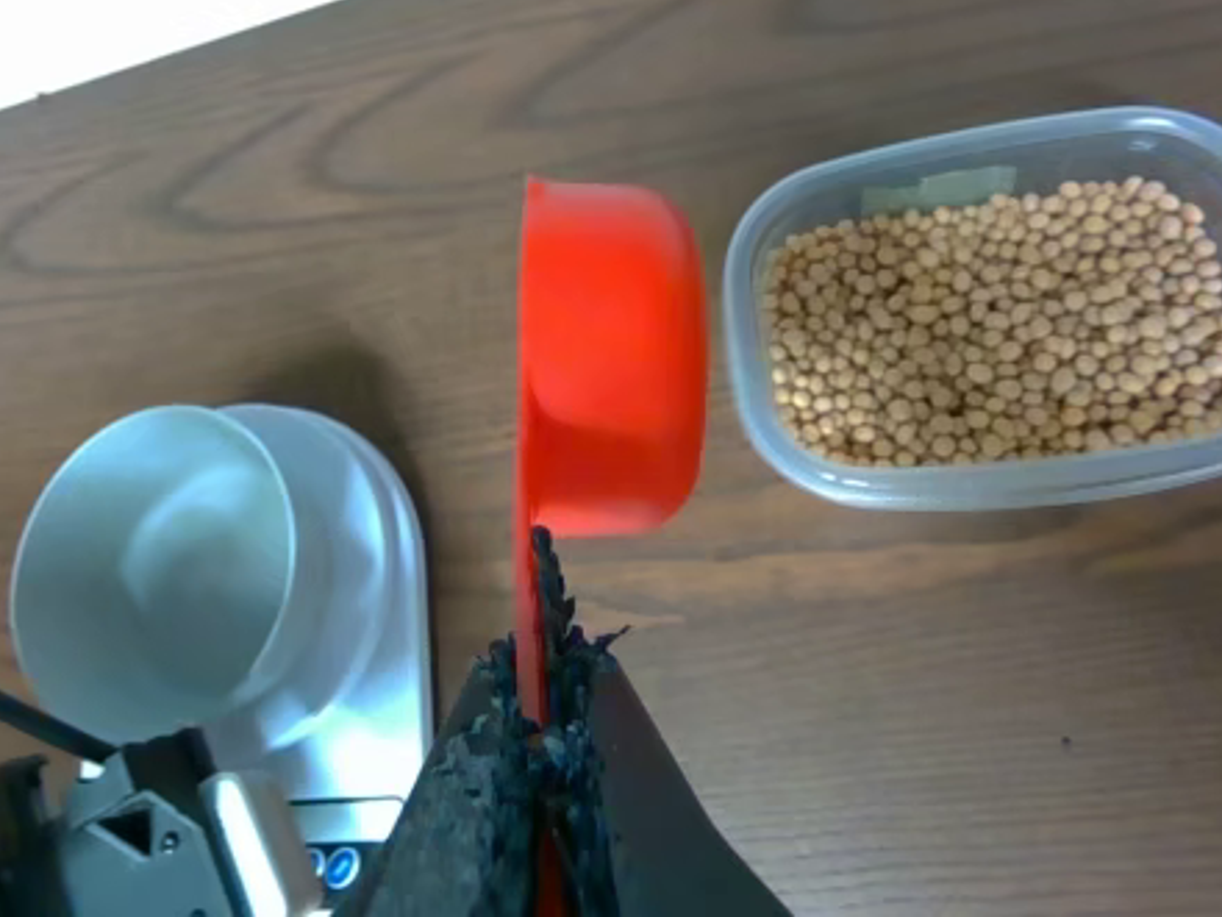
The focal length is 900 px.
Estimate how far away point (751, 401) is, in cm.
28.3
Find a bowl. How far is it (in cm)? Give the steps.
Pixel: (1103, 143)
Edges: (999, 126), (1053, 503)
Apparent size = sqrt((1053 - 999)^2 + (503 - 126)^2) = 381 px
Real size ≈ 12.0 cm
Distance = focal length * real size / apparent size = 900 * 12.0 / 381 = 28.3 cm
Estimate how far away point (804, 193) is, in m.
0.300
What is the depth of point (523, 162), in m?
0.425
